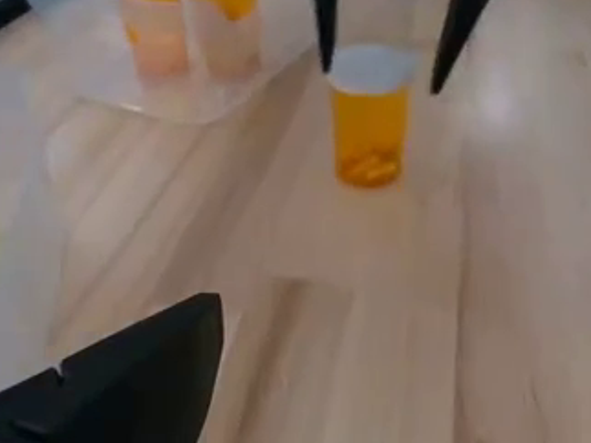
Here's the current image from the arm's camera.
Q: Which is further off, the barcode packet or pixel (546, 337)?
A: The camera can't see the barcode packet from here.
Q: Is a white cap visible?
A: yes
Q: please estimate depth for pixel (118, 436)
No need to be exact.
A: I'd estimate 74 mm.
